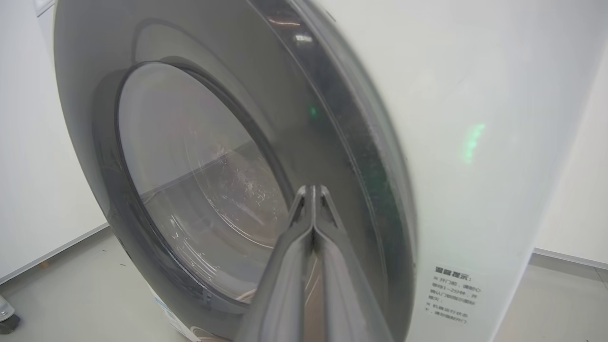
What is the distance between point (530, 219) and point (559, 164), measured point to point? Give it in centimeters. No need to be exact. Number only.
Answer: 2
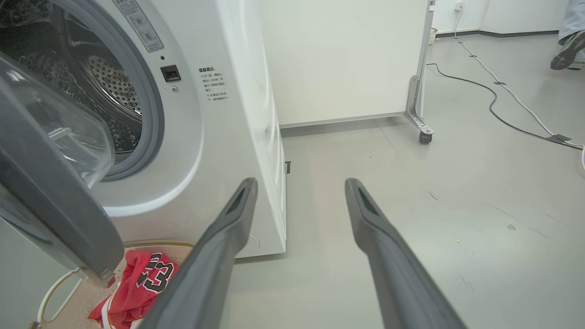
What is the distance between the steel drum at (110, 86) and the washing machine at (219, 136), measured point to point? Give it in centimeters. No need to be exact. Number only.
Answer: 50
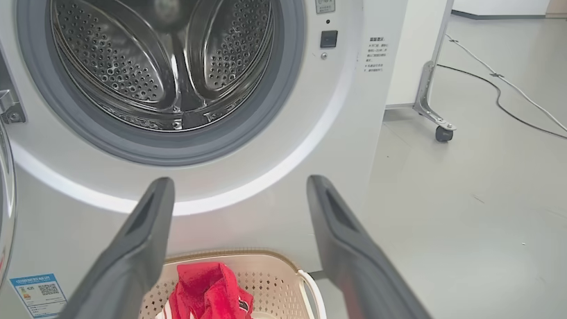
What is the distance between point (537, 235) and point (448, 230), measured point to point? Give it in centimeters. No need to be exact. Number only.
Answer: 19
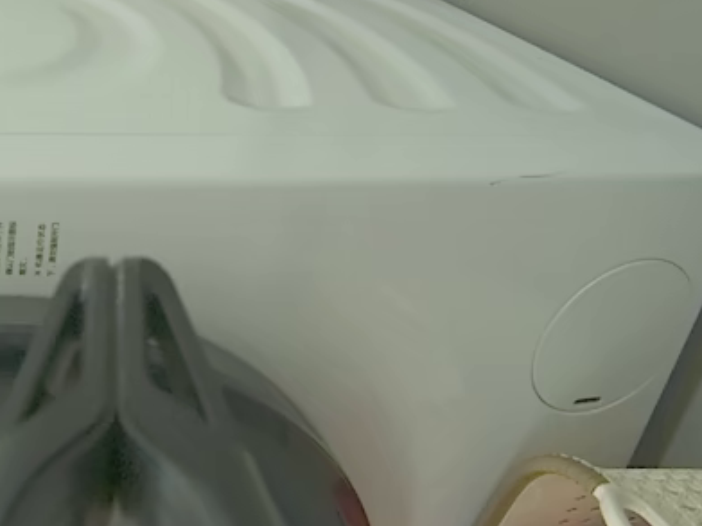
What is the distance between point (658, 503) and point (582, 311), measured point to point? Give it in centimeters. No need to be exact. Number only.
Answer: 8
